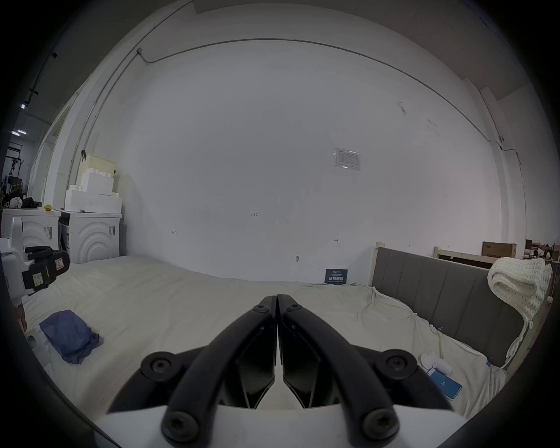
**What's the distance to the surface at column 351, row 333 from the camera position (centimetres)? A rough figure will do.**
roughly 51 centimeters

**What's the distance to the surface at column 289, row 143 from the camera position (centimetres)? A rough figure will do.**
roughly 117 centimeters

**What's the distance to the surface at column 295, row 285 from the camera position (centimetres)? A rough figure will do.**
roughly 106 centimeters

